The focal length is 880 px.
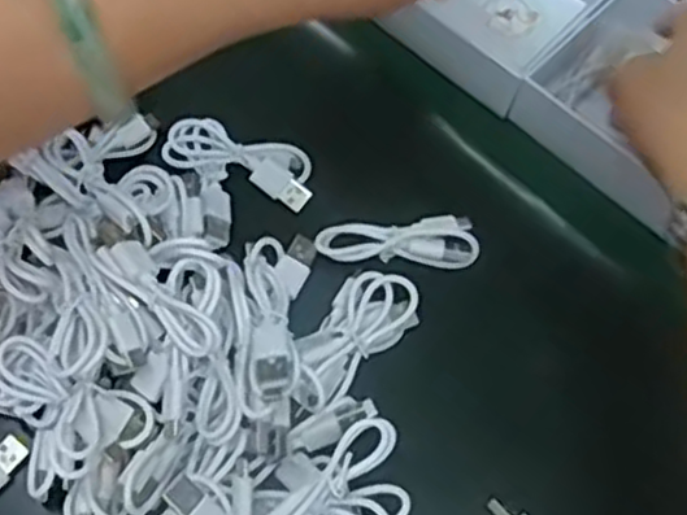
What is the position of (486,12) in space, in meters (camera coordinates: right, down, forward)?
(0.079, -0.136, 0.486)

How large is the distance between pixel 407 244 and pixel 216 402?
115mm

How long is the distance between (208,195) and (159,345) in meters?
0.081

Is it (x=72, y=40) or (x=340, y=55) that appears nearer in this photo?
(x=72, y=40)

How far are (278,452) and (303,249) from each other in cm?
9.6

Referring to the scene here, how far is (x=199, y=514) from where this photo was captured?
34.9 cm

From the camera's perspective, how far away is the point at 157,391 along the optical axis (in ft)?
1.158

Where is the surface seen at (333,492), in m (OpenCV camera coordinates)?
(-0.004, 0.090, 0.342)

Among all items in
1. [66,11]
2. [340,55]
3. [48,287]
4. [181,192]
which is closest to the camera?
[66,11]

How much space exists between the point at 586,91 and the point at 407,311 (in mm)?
164

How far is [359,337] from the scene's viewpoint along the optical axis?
38.3 cm

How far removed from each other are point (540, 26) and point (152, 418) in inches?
11.77

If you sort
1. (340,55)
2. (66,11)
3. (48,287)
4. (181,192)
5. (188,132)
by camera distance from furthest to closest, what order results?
1. (340,55)
2. (188,132)
3. (181,192)
4. (48,287)
5. (66,11)

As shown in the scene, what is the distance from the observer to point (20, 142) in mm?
298

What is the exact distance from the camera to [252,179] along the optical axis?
414 millimetres

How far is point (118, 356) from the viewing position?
0.347m

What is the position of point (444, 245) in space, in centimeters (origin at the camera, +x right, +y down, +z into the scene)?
(4.7, -0.6, 41.1)

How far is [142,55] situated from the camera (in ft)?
0.989

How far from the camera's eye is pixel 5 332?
13.80 inches

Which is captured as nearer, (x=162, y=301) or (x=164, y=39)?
(x=164, y=39)

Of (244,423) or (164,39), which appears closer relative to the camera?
(164,39)

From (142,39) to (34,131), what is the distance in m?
0.049

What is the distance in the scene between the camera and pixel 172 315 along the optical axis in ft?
1.144
